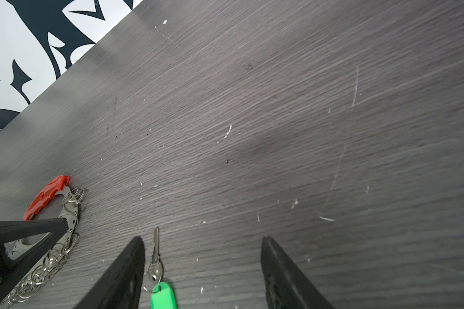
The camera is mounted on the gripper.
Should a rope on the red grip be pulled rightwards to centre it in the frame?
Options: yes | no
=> yes
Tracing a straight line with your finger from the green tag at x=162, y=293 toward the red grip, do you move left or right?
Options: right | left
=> left
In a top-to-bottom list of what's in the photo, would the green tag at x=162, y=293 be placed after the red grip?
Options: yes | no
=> yes
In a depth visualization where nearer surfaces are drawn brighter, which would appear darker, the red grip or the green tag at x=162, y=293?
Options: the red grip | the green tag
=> the red grip
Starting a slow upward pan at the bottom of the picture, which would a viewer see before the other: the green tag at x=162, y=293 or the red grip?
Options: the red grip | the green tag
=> the green tag
